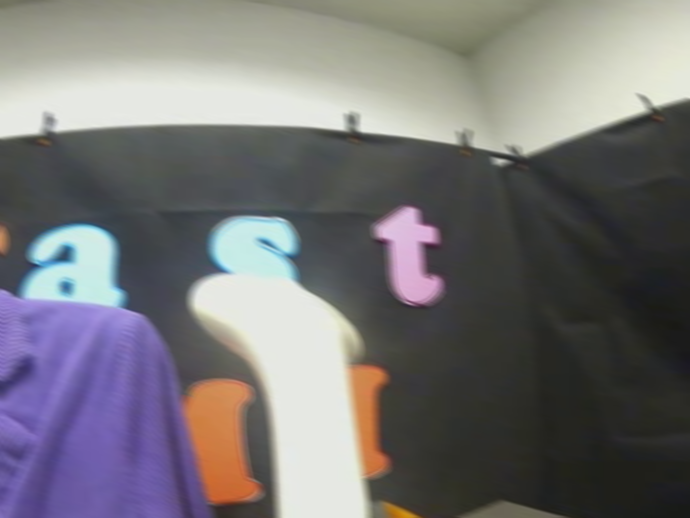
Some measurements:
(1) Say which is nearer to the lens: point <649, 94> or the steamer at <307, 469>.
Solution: steamer at <307, 469>
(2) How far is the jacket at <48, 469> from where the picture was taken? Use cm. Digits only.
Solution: 21.0
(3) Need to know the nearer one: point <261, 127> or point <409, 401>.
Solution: point <409, 401>
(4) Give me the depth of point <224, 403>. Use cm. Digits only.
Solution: 85.8
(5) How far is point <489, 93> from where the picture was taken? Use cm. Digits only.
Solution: 244.0
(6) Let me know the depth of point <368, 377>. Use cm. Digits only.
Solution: 102.0
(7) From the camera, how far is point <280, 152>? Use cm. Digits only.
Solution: 119.1
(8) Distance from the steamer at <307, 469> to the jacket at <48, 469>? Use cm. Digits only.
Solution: 22.3
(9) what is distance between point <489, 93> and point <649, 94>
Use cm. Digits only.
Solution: 107.9
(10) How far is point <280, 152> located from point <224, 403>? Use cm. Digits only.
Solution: 76.0
